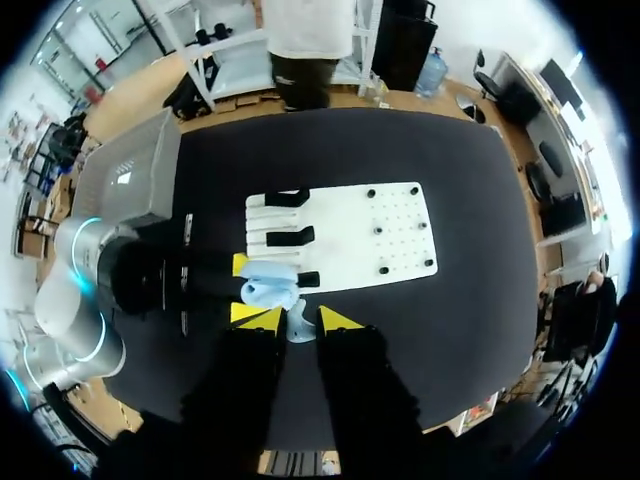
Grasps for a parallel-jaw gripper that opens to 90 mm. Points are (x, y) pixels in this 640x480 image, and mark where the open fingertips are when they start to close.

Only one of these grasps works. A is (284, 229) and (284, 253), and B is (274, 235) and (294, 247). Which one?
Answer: A

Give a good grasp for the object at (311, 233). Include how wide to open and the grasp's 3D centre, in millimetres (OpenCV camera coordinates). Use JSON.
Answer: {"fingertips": [[290, 227], [292, 254]], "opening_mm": 41, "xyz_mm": [-24, 10, 308]}

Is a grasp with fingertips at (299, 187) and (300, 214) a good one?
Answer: Yes

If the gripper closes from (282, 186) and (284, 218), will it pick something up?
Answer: Yes

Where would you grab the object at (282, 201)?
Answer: [[288, 189], [288, 214]]

